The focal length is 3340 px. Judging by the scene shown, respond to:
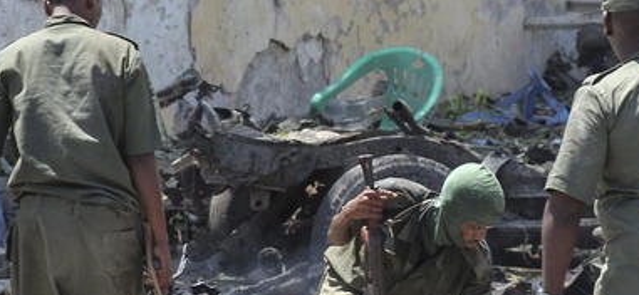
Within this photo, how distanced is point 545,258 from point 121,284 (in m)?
1.63

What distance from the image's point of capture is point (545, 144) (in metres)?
24.9

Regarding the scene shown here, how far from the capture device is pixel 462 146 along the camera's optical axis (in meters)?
22.1

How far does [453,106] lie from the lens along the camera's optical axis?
1221 inches

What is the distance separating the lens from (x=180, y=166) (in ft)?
69.5

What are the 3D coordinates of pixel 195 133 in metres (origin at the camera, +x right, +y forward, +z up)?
(-0.76, 20.55, 0.09)

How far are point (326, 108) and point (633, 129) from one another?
16049 millimetres

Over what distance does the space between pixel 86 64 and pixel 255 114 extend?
1740 cm

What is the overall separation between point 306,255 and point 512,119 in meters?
7.79

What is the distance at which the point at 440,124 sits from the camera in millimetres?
28286

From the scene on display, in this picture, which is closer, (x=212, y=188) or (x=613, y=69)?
(x=613, y=69)

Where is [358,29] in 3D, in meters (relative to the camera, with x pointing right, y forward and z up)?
(0.35, 30.24, 1.07)

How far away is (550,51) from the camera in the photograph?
113 ft

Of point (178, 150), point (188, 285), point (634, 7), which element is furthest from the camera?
point (178, 150)

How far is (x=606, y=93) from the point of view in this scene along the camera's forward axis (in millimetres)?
9686

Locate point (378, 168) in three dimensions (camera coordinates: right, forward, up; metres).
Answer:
(0.37, 20.84, -0.13)

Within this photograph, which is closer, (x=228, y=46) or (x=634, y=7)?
(x=634, y=7)

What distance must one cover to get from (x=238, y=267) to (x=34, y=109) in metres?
11.6

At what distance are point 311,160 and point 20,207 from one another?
10574 millimetres

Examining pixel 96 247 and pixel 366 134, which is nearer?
pixel 96 247

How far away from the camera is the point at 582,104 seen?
31.9ft

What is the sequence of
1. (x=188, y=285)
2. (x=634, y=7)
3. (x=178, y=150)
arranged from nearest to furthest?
(x=634, y=7) < (x=188, y=285) < (x=178, y=150)

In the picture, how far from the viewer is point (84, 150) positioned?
10.5 m
